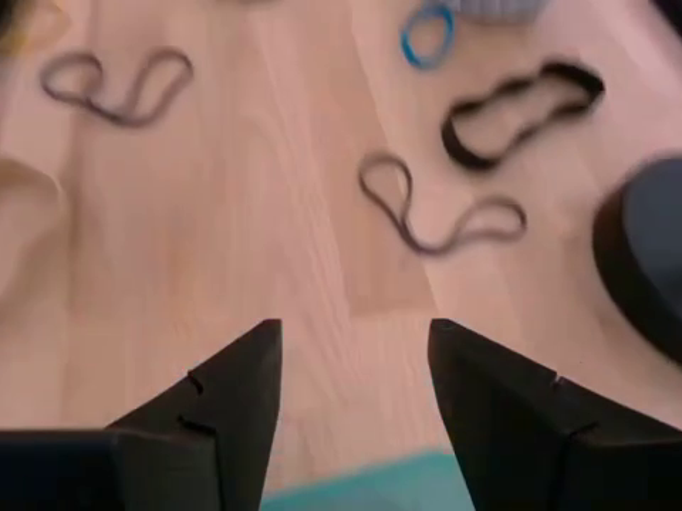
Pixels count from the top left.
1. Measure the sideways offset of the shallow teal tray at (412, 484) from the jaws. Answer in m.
0.036 m to the right, more or less.
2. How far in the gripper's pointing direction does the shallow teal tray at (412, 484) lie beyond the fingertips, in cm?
6.3 cm in the pointing direction.
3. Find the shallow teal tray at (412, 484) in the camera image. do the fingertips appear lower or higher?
In the camera image, the fingertips appear higher than the shallow teal tray at (412, 484).
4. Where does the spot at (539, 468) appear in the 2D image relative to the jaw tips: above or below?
The spot at (539, 468) appears below the jaw tips in the 2D image.
